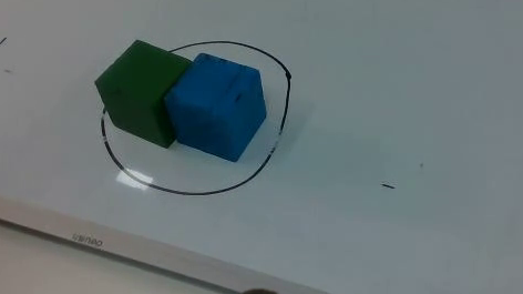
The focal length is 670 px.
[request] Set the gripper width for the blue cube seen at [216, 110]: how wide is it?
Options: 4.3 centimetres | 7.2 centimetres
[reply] 7.2 centimetres
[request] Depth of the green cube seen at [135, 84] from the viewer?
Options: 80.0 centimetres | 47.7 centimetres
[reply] 47.7 centimetres
